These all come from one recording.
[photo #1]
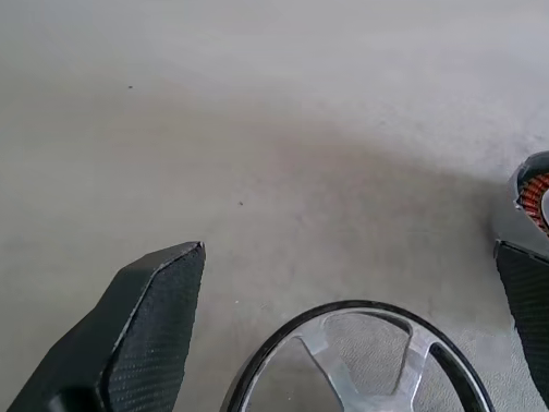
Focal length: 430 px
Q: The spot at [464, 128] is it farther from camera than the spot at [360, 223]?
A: Yep.
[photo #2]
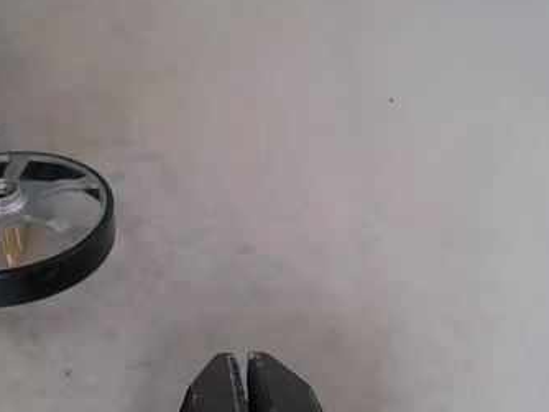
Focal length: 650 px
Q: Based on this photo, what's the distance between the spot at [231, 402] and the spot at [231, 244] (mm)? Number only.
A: 200
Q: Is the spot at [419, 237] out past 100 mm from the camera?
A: Yep.
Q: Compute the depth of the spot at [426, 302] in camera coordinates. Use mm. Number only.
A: 281
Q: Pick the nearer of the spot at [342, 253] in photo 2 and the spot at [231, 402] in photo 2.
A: spot at [231, 402] in photo 2
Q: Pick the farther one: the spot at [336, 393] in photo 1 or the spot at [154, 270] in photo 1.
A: spot at [336, 393] in photo 1
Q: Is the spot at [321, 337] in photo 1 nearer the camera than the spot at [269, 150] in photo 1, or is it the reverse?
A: spot at [321, 337] in photo 1
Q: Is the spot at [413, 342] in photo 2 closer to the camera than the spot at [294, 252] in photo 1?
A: Nope.
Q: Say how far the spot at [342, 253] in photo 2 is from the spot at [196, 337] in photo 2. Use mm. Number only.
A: 78
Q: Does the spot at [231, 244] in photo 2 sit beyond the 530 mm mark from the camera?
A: Nope.
